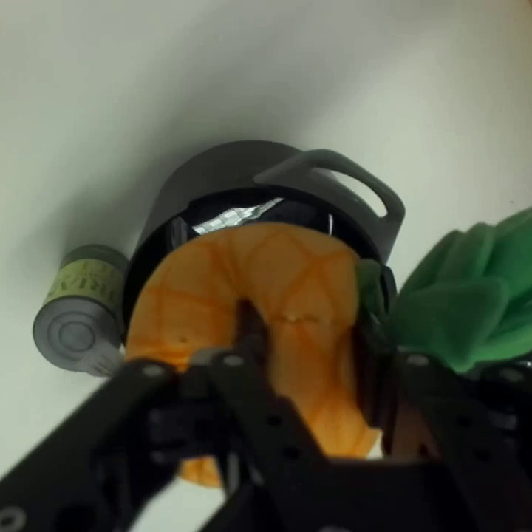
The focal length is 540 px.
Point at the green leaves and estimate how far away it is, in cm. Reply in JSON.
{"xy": [505, 280], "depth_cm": 14.2}
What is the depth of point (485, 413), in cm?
10.0
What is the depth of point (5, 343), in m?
0.346
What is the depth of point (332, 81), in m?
0.274
